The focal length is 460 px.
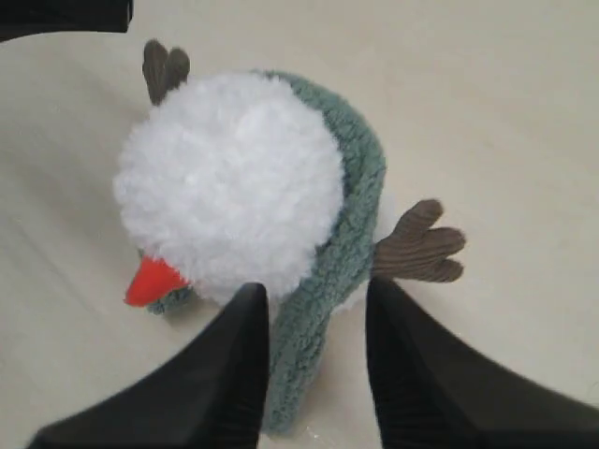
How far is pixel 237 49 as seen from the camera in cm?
44.6

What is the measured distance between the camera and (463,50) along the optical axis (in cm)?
40.1

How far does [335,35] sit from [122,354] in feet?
1.077

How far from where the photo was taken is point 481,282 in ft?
1.069

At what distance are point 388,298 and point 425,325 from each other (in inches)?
0.53

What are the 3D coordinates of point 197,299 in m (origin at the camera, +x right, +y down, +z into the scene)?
(-0.078, 0.072, 0.353)

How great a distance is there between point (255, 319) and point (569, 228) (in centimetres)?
30.8

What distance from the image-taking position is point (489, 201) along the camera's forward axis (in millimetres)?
347

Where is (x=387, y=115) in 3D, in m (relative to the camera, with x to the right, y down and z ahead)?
(0.075, -0.076, 0.389)

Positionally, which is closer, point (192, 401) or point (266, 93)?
point (192, 401)

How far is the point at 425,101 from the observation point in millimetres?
388

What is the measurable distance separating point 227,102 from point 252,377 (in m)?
0.135

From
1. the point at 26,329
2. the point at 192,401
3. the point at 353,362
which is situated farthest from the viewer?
the point at 26,329

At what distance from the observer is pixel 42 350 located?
14.05 inches

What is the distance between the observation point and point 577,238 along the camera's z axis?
0.327 m

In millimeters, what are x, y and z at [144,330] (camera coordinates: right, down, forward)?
(-116, 94, 350)

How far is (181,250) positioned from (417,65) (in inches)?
11.50

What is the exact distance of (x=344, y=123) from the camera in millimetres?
211

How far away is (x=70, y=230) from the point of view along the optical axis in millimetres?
396

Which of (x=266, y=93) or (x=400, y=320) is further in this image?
(x=266, y=93)

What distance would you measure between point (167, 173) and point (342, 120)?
0.266 ft

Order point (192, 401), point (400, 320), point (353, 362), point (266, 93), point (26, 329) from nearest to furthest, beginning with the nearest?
point (192, 401), point (400, 320), point (266, 93), point (353, 362), point (26, 329)

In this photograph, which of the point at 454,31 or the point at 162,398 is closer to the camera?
the point at 162,398
